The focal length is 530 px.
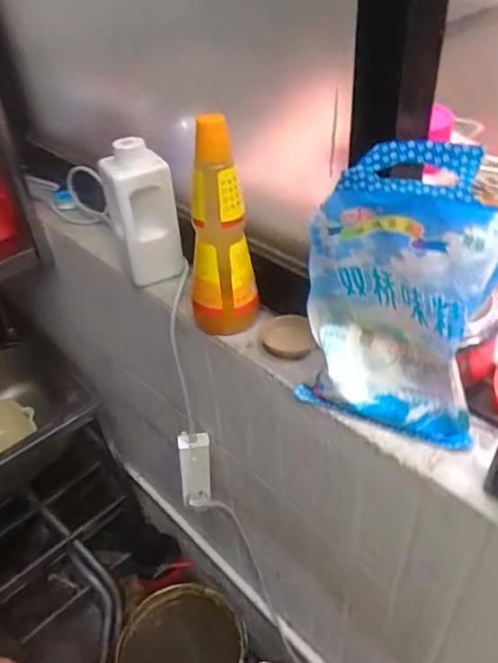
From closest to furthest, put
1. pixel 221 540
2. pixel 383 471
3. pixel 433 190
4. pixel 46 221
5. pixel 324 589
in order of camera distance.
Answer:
1. pixel 433 190
2. pixel 383 471
3. pixel 324 589
4. pixel 46 221
5. pixel 221 540

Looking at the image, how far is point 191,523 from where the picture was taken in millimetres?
1344

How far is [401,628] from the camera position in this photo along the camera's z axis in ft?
2.510

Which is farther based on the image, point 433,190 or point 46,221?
point 46,221

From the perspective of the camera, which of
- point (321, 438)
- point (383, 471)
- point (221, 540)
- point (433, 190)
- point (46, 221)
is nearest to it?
point (433, 190)

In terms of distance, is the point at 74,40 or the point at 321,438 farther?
the point at 74,40

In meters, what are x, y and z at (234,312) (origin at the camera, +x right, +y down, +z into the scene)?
(-0.020, -0.026, 0.715)

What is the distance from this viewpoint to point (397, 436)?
0.573 meters

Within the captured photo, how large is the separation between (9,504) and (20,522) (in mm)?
69

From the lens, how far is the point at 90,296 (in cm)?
109.0

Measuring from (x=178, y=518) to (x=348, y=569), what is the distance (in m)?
0.656

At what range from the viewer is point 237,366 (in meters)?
0.708

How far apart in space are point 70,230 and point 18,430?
2.286ft

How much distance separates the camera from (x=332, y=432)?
61.9 centimetres

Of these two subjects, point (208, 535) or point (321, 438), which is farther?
point (208, 535)

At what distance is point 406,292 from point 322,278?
0.086 meters

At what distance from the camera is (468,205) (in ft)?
1.437

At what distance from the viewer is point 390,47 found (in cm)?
45.0

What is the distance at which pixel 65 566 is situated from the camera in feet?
5.919

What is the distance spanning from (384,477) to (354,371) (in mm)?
120

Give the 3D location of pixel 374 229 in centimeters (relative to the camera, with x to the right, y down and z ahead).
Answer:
(11.6, -9.4, 49.1)

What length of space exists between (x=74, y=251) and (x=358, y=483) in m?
0.691

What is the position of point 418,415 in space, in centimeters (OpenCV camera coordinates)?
(17.6, 8.7, 55.3)
